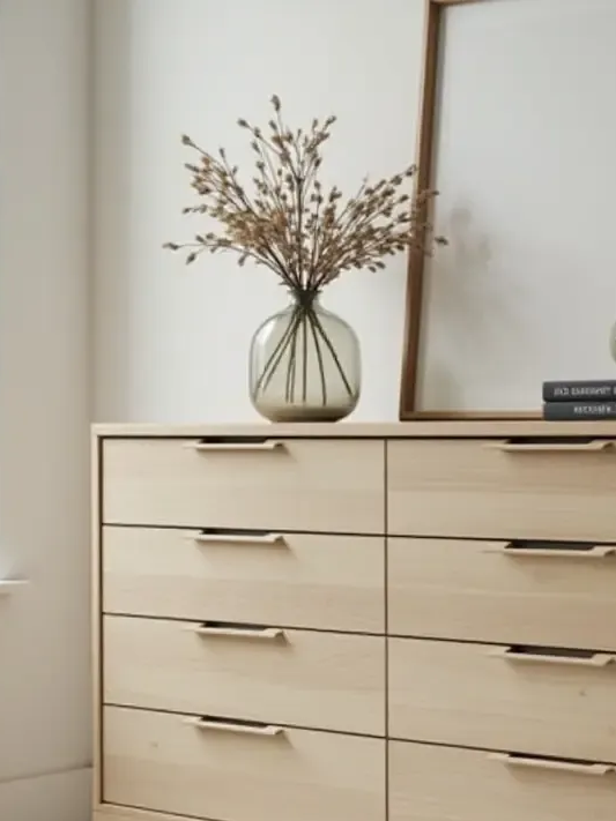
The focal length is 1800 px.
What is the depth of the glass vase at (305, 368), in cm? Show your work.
Opposite edges: (309, 301), (309, 422)
Physical size ≈ 20.6 cm
Size in pixels = 422 - 301 = 121 px
Depth = focal length * physical size / size in pixels = 1800 * 20.6 / 121 = 306.4 cm
